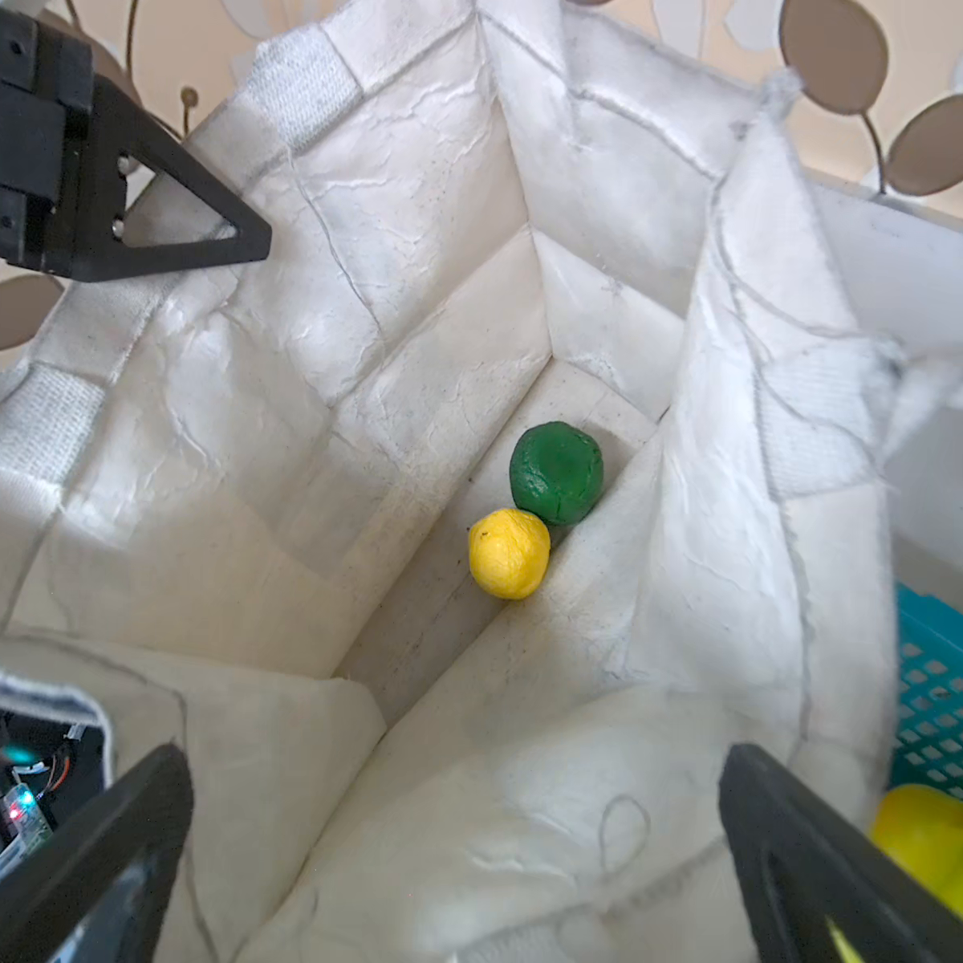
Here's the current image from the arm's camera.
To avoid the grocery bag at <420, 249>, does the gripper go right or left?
Right

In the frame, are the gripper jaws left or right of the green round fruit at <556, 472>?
Left

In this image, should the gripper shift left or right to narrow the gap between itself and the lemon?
Right

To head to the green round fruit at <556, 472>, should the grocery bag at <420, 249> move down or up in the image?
Down

